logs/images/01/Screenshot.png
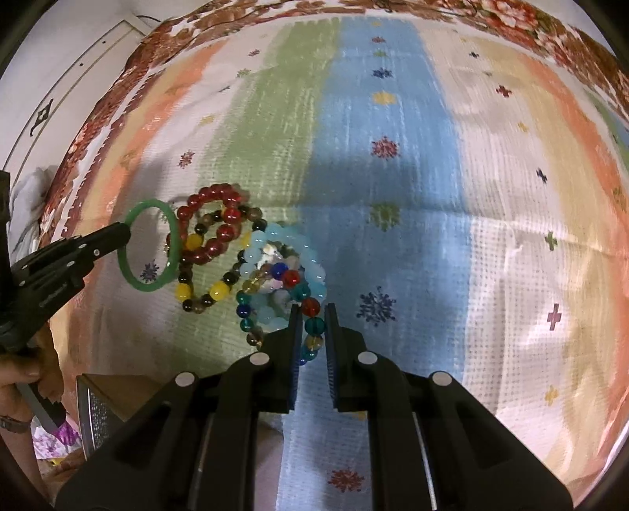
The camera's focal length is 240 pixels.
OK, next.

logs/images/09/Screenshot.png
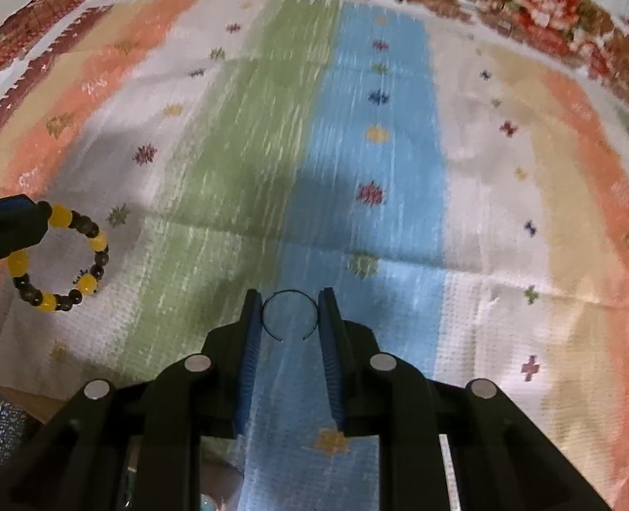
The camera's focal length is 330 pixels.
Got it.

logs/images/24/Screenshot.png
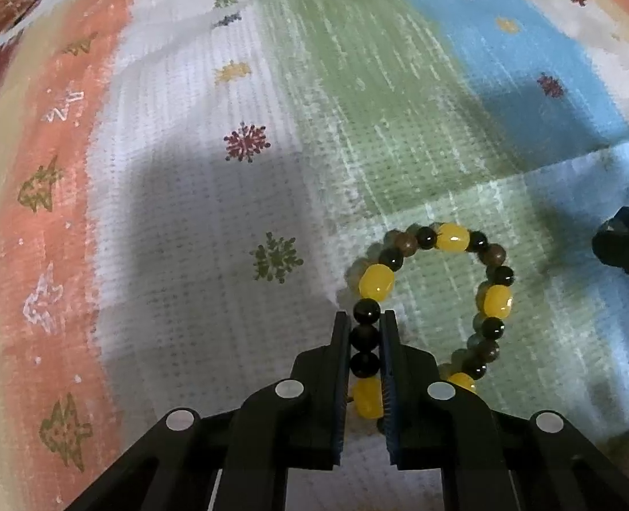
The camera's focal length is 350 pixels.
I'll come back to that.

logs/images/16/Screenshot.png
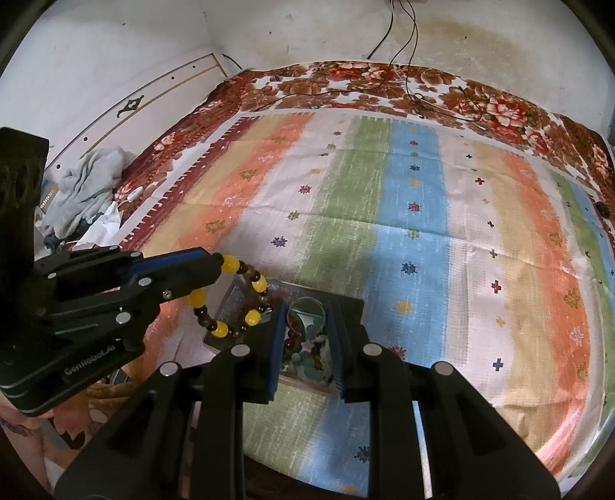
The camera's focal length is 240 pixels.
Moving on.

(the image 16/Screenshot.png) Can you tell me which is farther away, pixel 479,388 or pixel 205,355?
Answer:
Comparing pixel 205,355 and pixel 479,388, the more distant object is pixel 205,355.
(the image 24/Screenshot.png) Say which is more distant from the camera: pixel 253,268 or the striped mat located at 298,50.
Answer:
Measured from the camera, the farther of pixel 253,268 and the striped mat located at 298,50 is the striped mat located at 298,50.
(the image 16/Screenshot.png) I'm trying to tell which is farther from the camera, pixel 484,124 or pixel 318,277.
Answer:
Depth comparison of pixel 484,124 and pixel 318,277: the farther is pixel 484,124.
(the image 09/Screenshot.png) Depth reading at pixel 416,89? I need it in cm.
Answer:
The estimated depth of pixel 416,89 from the camera is 31 centimeters.
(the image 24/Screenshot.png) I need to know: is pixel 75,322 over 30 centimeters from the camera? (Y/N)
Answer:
N
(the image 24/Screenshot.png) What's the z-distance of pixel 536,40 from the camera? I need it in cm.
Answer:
Along the camera's viewing axis, pixel 536,40 is 19 centimeters out.
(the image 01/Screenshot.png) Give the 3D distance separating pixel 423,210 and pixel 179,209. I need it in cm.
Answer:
The vector from pixel 423,210 to pixel 179,209 has a length of 19 centimeters.
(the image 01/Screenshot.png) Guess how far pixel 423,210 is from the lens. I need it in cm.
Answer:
The depth at pixel 423,210 is 15 centimeters.
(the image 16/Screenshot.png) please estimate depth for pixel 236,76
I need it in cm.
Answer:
Looking through the camera, pixel 236,76 is about 91 centimeters away.
